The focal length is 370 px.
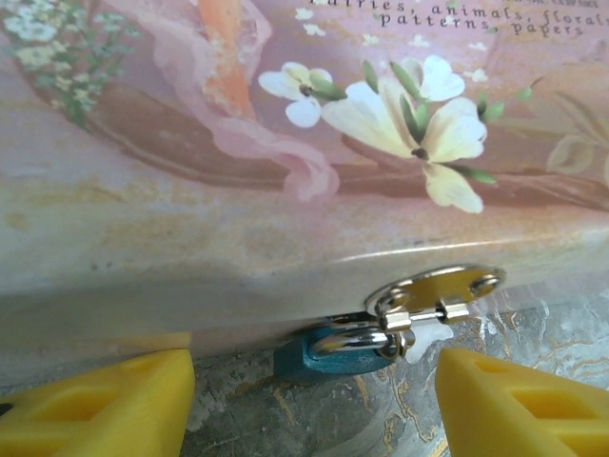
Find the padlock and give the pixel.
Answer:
(352, 354)

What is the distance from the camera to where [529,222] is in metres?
0.060

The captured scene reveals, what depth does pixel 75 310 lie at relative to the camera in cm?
5.3

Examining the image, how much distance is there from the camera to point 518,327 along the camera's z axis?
0.141 meters

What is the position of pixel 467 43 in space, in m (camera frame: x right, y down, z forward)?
(0.033, -0.037, 0.075)

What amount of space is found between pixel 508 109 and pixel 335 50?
0.113ft

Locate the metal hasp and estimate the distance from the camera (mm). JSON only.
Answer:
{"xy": [439, 290], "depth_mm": 63}

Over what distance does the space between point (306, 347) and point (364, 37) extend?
65 mm

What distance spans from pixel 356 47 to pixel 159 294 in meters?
0.055

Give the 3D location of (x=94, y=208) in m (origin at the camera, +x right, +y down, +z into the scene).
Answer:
(-0.027, -0.003, 0.049)

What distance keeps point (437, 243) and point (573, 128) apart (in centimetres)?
4.1

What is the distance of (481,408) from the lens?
0.230ft

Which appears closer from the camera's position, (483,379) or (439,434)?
(483,379)

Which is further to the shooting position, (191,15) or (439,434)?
(439,434)

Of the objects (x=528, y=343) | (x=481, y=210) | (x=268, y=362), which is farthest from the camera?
(x=528, y=343)

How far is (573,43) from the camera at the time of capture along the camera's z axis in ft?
0.268

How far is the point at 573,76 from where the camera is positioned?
0.077 metres

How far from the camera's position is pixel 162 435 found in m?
0.077

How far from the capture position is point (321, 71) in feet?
0.212
